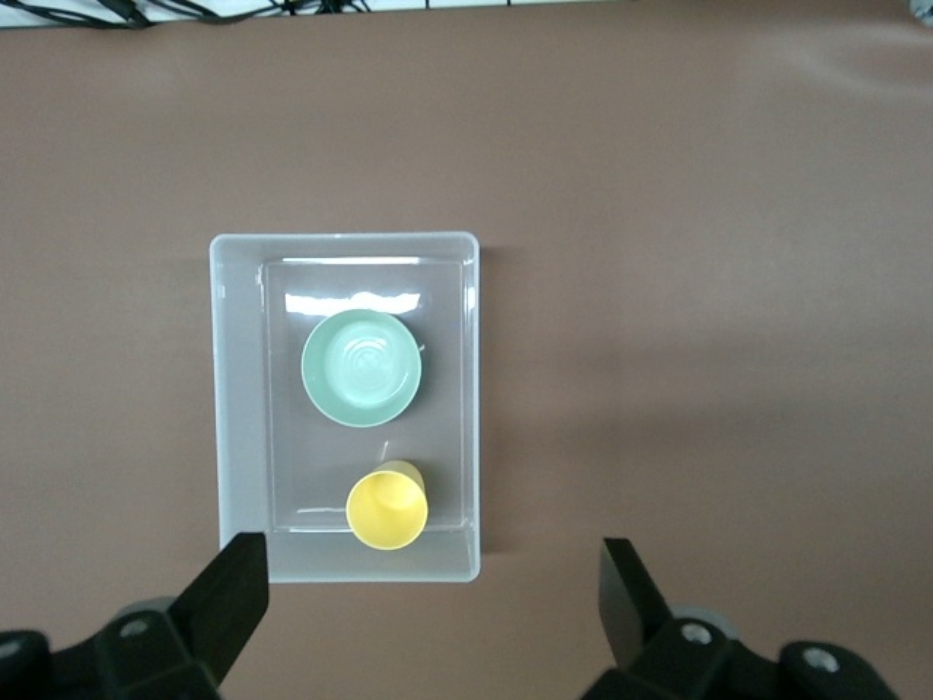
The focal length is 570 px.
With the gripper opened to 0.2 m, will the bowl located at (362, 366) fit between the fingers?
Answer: yep
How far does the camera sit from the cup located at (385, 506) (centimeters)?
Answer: 57.8 cm
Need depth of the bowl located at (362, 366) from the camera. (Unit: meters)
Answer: 0.614 m
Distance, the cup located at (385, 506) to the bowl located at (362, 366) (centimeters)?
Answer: 15.0 cm
